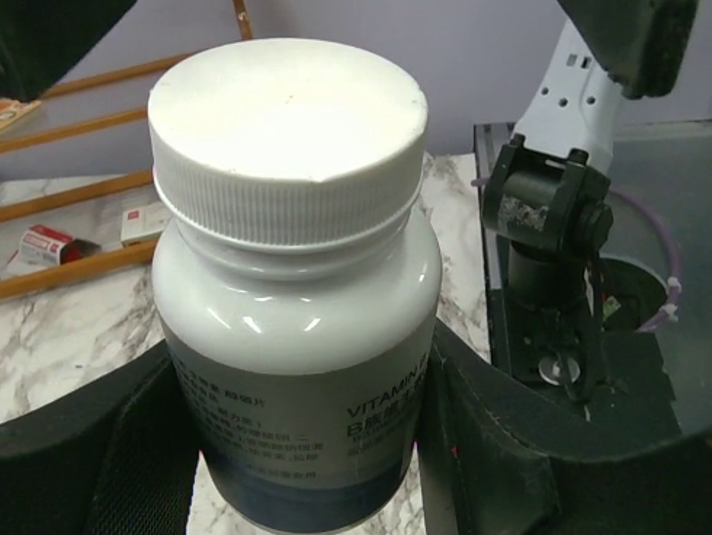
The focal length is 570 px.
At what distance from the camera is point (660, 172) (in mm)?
625

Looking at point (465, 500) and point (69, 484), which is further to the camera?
point (465, 500)

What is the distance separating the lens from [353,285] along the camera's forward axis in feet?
0.27

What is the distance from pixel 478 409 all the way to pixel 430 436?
0.112 ft

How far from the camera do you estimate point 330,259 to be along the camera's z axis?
77 millimetres

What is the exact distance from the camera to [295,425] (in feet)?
0.30

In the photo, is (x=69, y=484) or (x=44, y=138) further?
(x=44, y=138)

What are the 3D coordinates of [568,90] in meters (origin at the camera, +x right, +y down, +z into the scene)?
(0.149, -0.124, 0.400)

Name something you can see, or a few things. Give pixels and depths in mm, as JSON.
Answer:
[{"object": "white-capped bottle", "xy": [292, 265], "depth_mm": 76}]

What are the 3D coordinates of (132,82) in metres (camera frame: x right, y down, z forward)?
(-0.261, -0.217, 0.654)

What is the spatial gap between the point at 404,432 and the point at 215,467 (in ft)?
0.13

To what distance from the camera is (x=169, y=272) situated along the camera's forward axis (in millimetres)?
89

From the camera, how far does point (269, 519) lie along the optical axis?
0.380 ft

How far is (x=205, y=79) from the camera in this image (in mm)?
80

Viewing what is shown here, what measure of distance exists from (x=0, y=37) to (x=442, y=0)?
0.66 metres

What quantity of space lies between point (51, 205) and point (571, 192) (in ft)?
2.08

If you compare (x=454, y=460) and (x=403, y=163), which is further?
(x=454, y=460)

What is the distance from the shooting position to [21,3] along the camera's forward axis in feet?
0.23
